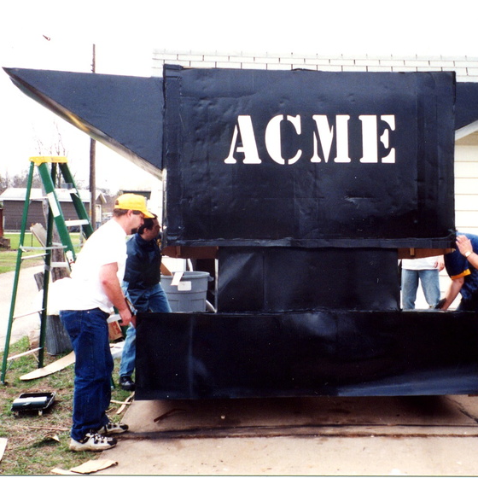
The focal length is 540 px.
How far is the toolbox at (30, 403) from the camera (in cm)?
461.3
